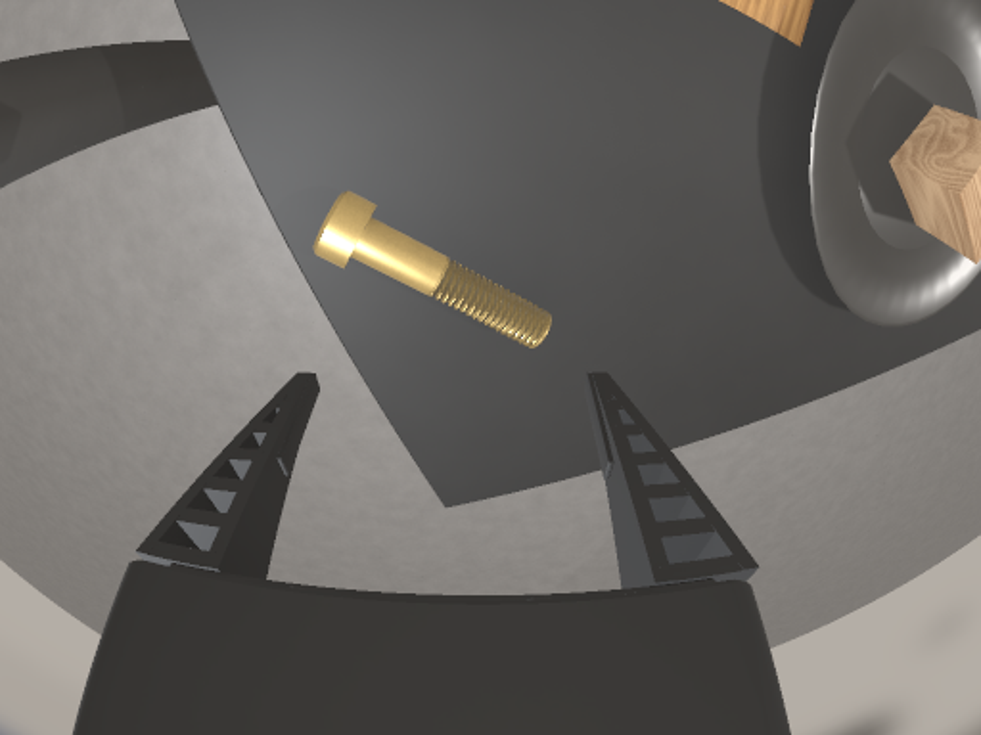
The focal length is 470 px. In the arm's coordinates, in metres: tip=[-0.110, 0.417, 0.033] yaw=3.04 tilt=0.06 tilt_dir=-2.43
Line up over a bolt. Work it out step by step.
Bolt: at (426, 270)
Going straight down, the gripper lands at: (455, 234)
Offset right in the image: about -0.012 m
Offset up in the image: about -0.007 m
Image right, in the arm's axes = (cos(yaw), sin(yaw)) = (cos(3.04), sin(3.04)) = (-0.995, 0.101)
Image up, in the arm's axes = (-sin(yaw), cos(yaw)) = (-0.101, -0.995)
Move = offset right * image right + offset up * image up = -0.012 * (-0.995, 0.101) + (-0.007) * (-0.101, -0.995) = (0.013, 0.006) m
Goal = tip + move = (-0.110, 0.417) + (0.013, 0.006) = (-0.097, 0.423) m
Distance to move = sqrt(0.013^2 + 0.006^2) = 0.014 m
Lined up before the move (within 0.02 m)? 0.014 < 0.02, so yes
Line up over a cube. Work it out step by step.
Cube: at (945, 178)
Going straight down, the gripper lands at: (455, 234)
Offset right in the image: about 0.242 m
Offset up in the image: about 0.067 m
Image right, in the arm's axes = (cos(yaw), sin(yaw)) = (cos(3.04), sin(3.04)) = (-0.995, 0.101)
Image up, in the arm's axes = (-sin(yaw), cos(yaw)) = (-0.101, -0.995)
Move = offset right * image right + offset up * image up = 0.242 * (-0.995, 0.101) + 0.067 * (-0.101, -0.995) = (-0.248, -0.042) m
Goal = tip + move = (-0.110, 0.417) + (-0.248, -0.042) = (-0.358, 0.375) m
Distance to move = sqrt((-0.248)^2 + (-0.042)^2) = 0.252 m
Lined up before the move (within 0.02 m)? 0.252 >= 0.02, so no
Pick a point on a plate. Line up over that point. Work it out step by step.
Plate: at (865, 140)
Going straight down, the gripper lands at: (455, 234)
Offset right in the image: about 0.216 m
Offset up in the image: about 0.070 m
Image right, in the arm's axes = (cos(yaw), sin(yaw)) = (cos(3.04), sin(3.04)) = (-0.995, 0.101)
Image up, in the arm's axes = (-sin(yaw), cos(yaw)) = (-0.101, -0.995)
Move = offset right * image right + offset up * image up = 0.216 * (-0.995, 0.101) + 0.070 * (-0.101, -0.995) = (-0.222, -0.048) m
Goal = tip + move = (-0.110, 0.417) + (-0.222, -0.048) = (-0.332, 0.369) m
Distance to move = sqrt((-0.222)^2 + (-0.048)^2) = 0.227 m
Lined up before the move (within 0.02 m)? 0.227 >= 0.02, so no
